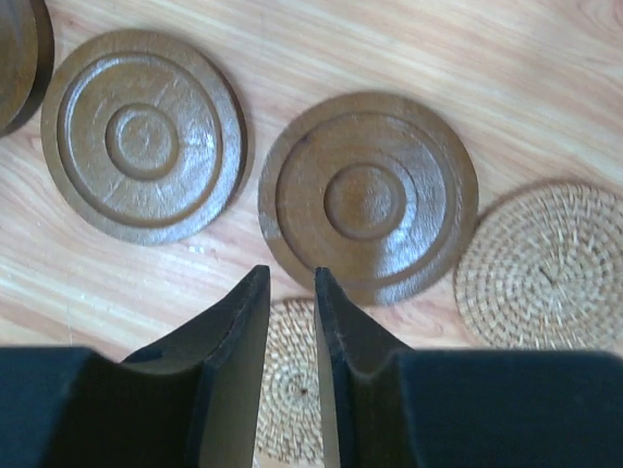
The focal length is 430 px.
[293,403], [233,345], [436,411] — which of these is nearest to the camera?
[436,411]

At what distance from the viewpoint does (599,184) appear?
20.8cm

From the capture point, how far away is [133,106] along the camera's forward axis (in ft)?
0.712

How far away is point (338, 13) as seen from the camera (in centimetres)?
20.0

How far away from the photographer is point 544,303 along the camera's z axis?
22.5 centimetres

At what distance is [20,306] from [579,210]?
32.4cm

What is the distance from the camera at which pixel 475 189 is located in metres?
0.205

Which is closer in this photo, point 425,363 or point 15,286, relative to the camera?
point 425,363

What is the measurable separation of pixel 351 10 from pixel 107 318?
0.726ft

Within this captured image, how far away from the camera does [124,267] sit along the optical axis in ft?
0.812

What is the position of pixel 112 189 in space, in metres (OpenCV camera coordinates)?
(-0.107, -0.024, 0.226)

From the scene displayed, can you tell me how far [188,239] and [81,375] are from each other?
8.17 inches

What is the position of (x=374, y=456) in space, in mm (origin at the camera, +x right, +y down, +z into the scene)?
(8, 27, 52)

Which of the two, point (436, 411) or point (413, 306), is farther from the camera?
point (413, 306)

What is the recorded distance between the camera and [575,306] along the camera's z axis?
0.224 meters

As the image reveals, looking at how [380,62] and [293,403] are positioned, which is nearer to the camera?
[380,62]

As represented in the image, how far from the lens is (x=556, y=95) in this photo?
0.199 m

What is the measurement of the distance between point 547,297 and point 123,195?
0.763 ft

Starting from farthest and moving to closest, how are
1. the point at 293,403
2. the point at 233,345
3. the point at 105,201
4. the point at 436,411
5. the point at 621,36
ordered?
the point at 293,403, the point at 105,201, the point at 621,36, the point at 233,345, the point at 436,411

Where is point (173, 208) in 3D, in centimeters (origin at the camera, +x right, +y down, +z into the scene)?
(-7.4, -1.3, 22.6)

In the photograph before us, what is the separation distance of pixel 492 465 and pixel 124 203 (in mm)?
230

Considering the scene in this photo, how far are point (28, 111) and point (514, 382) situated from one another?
0.267 meters

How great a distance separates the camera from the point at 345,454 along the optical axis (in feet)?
0.216
